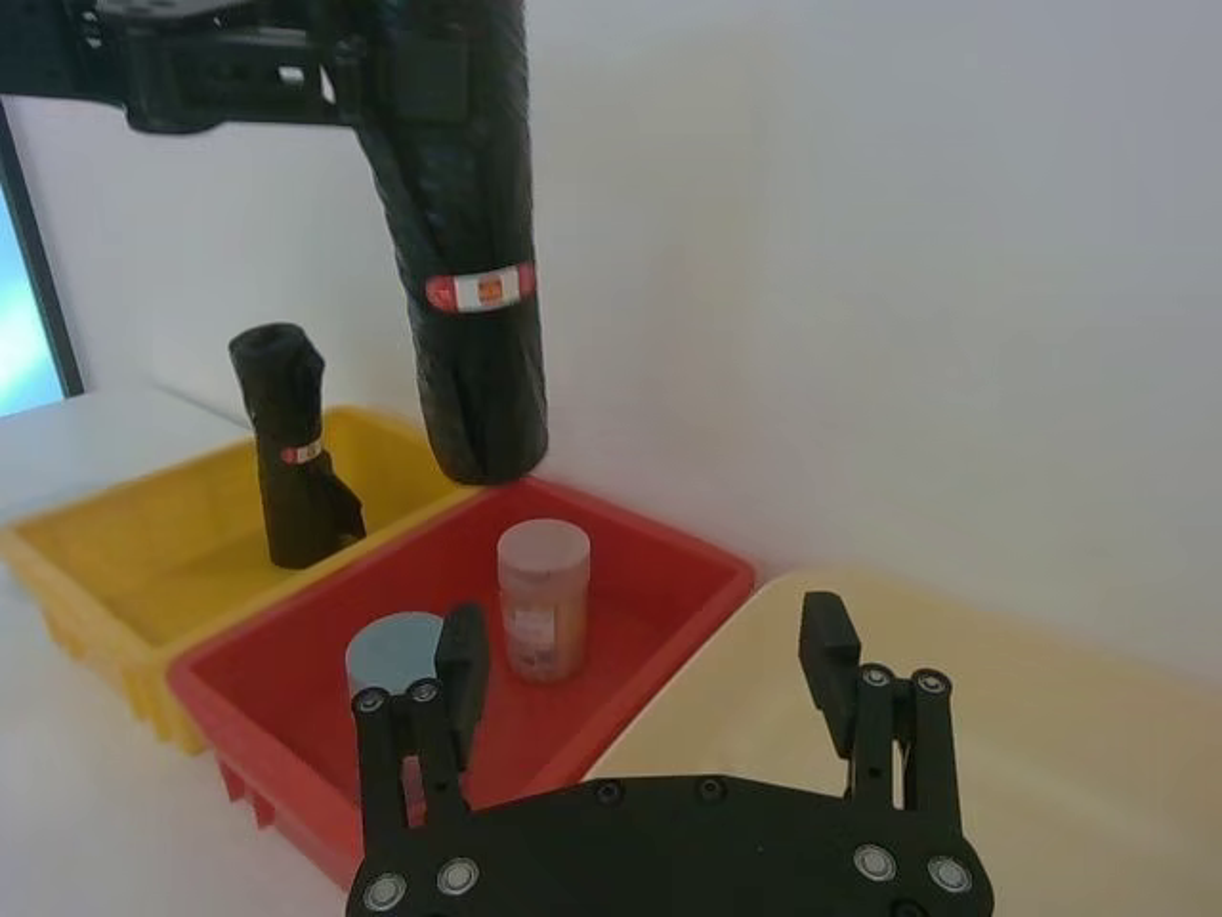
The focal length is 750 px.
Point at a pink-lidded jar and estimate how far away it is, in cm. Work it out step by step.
Position in the image: (541, 553)
Edges: (544, 520), (544, 681)
Span in pixels = 681 - 520 = 161 px
True span: about 8.8 cm
Distance from the camera = focal length * true span / span in pixels = 750 * 8.8 / 161 = 41.0 cm
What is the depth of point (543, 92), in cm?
41.2
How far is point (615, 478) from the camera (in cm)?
49.0
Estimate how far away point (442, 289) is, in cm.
21.4
